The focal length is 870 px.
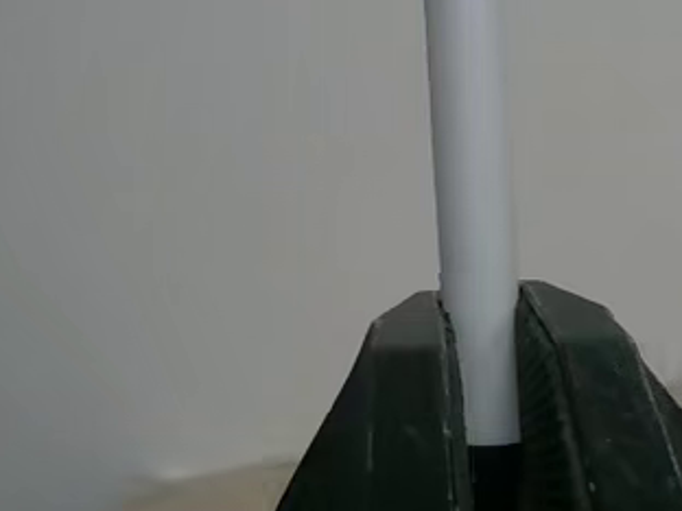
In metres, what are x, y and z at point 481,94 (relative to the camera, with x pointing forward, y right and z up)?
(0.091, 0.015, 0.017)

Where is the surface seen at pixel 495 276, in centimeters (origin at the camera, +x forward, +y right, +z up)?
(8.8, 1.6, -0.2)

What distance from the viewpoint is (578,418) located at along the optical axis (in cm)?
6.6

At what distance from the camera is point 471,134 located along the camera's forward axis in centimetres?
9.0

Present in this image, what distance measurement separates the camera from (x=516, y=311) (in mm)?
88

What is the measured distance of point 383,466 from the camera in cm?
6.5

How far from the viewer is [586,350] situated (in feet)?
0.24

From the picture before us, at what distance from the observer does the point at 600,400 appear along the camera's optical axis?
67 mm

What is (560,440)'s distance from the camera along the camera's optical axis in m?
0.07

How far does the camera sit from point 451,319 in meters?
0.09

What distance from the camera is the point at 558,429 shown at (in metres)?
0.07
